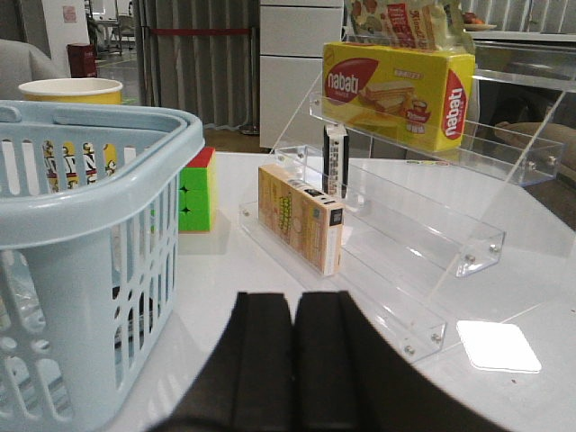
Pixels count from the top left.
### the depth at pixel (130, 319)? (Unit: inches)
12.7

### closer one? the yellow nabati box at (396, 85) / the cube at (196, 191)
yellow nabati box

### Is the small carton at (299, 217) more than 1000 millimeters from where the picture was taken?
Nope.

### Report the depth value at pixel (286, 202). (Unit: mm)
525

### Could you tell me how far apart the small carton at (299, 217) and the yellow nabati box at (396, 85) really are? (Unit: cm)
17.6

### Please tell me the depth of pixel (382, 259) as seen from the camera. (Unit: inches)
20.6

